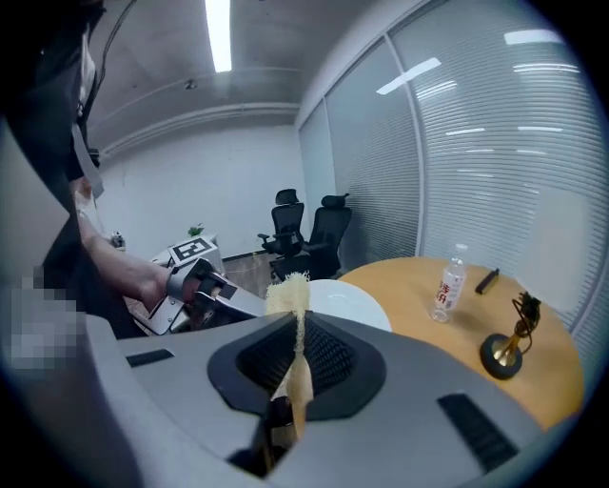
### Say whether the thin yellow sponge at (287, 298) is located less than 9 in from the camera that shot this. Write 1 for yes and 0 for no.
1

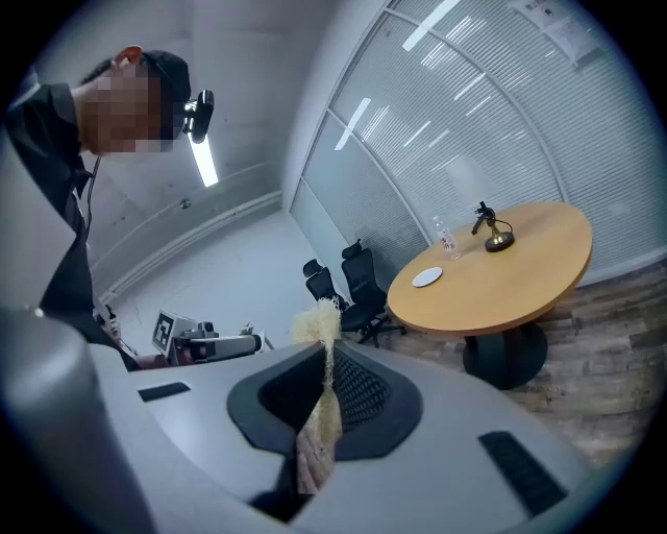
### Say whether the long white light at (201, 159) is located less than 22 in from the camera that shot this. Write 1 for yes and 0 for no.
0

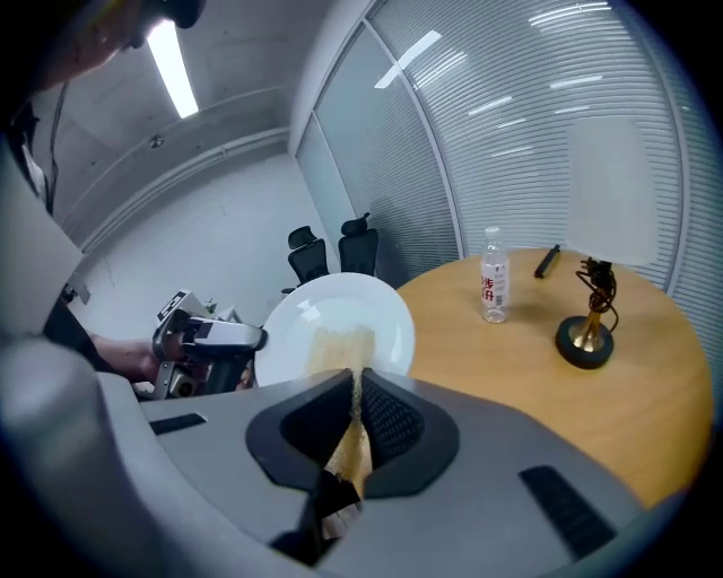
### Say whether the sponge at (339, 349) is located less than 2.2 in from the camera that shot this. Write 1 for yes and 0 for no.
0

